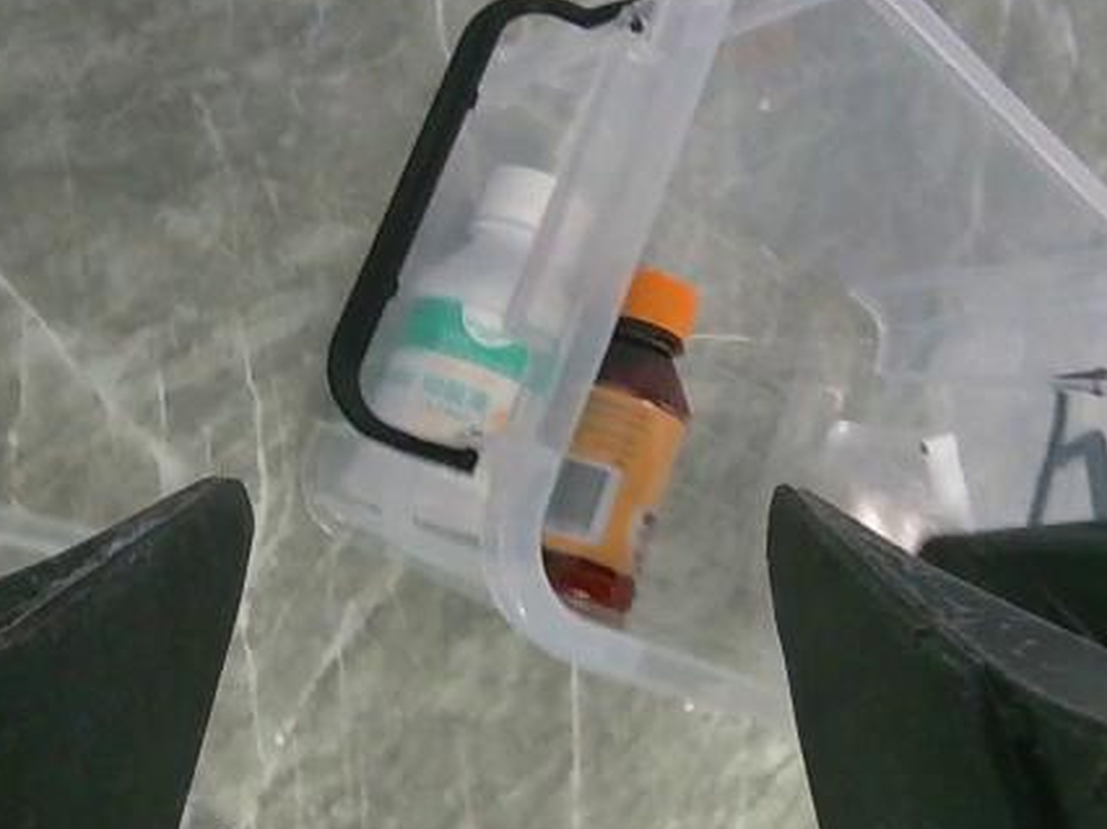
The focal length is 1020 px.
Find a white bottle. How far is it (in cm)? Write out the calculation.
Location: (453, 378)
Opposite edges: (433, 437), (520, 168)
Size in pixels = √((520 − 433)² + (437 − 168)²) = 283 px
True size ≈ 7.7 cm
Distance = focal length × true size ÷ size in pixels = 1020 × 7.7 ÷ 283 = 27.8 cm
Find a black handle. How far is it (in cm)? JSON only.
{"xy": [458, 92], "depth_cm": 29.2}
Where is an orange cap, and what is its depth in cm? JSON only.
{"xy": [661, 300], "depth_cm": 30.2}
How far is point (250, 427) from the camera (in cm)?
27.4
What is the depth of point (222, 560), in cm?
14.1
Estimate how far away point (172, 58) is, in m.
0.260
